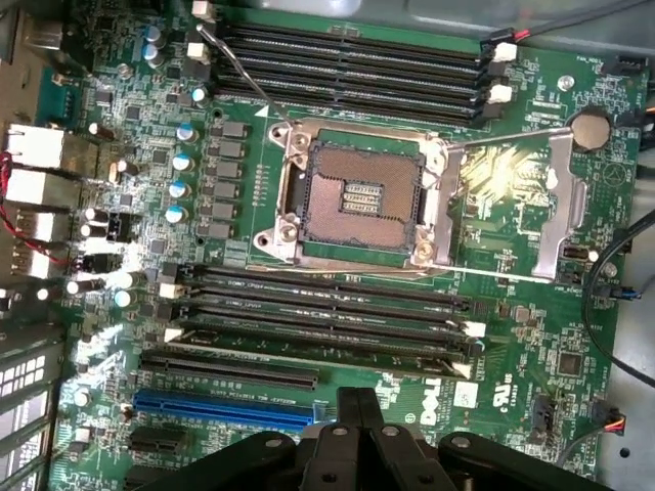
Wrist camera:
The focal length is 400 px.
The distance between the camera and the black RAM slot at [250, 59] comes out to 20.6 centimeters.
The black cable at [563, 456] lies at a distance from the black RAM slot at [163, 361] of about 21.4 centimeters.
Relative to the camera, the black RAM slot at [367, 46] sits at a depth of 20.6 centimeters.
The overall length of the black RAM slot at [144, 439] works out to 2.8 centimeters.
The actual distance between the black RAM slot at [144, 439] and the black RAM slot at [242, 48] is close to 20.4 centimeters.
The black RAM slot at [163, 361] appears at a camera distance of 20.0 centimeters.
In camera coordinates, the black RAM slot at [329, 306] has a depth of 20.6 centimeters.
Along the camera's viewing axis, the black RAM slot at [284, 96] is 20.6 centimeters out.
